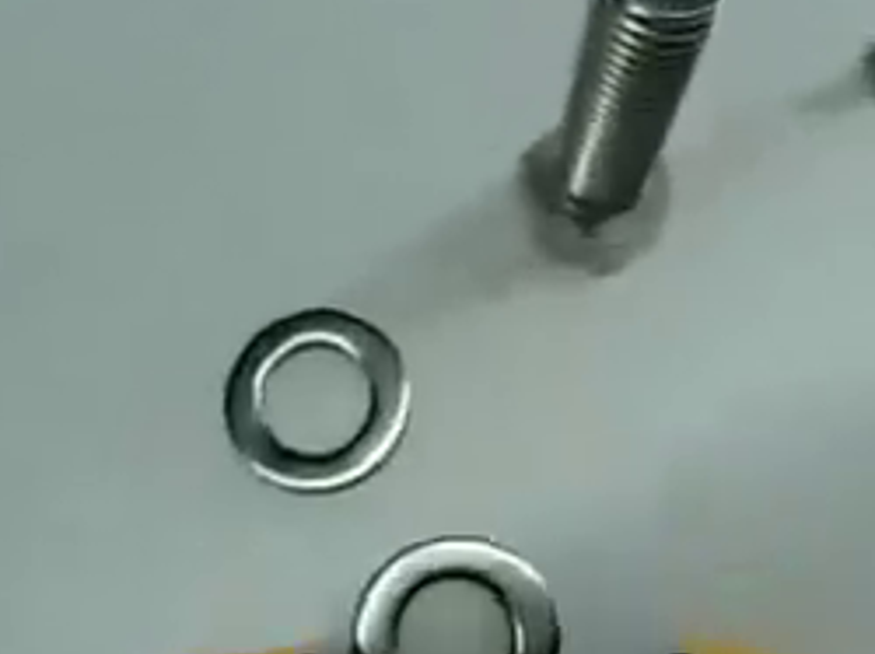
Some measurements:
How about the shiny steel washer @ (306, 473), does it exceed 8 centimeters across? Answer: no
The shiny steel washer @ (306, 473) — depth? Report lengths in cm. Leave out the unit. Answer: 13.5
